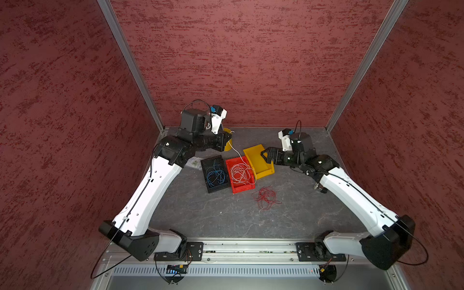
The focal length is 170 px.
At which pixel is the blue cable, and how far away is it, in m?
(218, 176), 0.950 m
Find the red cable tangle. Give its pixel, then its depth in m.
(265, 197), 0.915 m
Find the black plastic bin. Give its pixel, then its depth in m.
(215, 171), 0.977 m
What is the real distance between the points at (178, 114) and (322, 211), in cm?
103.5
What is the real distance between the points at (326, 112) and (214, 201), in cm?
92.3
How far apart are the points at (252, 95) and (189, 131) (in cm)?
68.3
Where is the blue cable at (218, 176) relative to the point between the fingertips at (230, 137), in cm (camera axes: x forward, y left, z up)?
27.5, 8.0, -20.5
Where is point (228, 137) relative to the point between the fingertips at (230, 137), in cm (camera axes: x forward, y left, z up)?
-0.9, 1.0, -0.3
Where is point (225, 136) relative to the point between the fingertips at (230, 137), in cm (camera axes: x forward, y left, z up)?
-10.1, 1.4, -0.3
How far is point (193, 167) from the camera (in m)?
1.03
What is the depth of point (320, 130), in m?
1.23
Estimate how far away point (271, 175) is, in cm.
97.6
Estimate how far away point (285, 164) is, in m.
0.67
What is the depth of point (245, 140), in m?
1.16
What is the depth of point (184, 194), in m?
0.93
